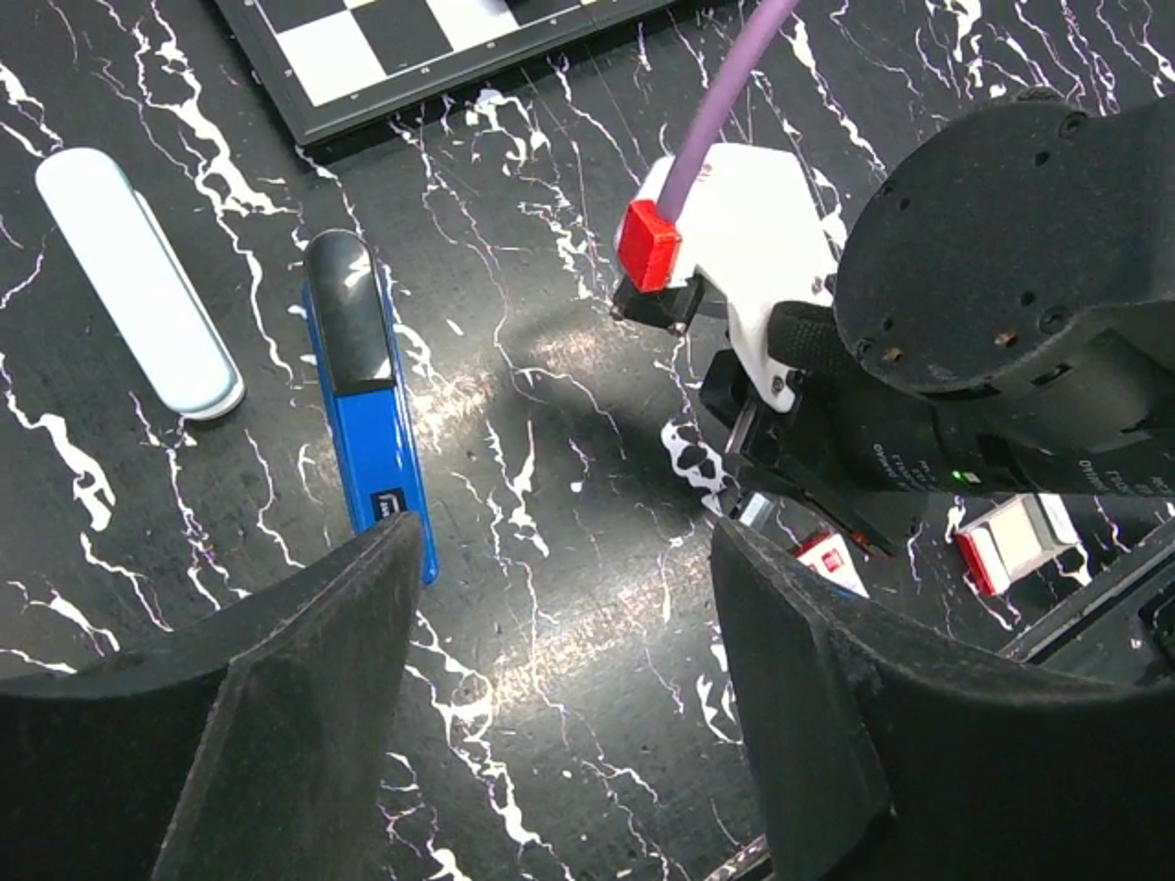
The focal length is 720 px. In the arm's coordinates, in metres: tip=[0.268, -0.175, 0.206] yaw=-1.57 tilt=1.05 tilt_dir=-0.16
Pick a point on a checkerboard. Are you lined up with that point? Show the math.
Checkerboard: at (336, 63)
Spot straight below the gripper: (455, 547)
Gap right in the picture ≈ -0.064 m
Gap up in the picture ≈ 0.214 m
Picture right, in the arm's axes = (cos(yaw), sin(yaw)) = (cos(-1.57), sin(-1.57)) = (0.001, -1.000)
Picture up, in the arm's axes = (-sin(yaw), cos(yaw)) = (1.000, 0.001)
Move = gap right × picture right + gap up × picture up = -0.064 × (0.001, -1.000) + 0.214 × (1.000, 0.001) = (0.214, 0.064) m
Target = tip + move = (0.268, -0.175) + (0.214, 0.064) = (0.482, -0.111) m
Length of the move = √(0.214² + 0.064²) = 0.223 m
Lined up (within 0.02 m)? 0.223 ≥ 0.02, so no
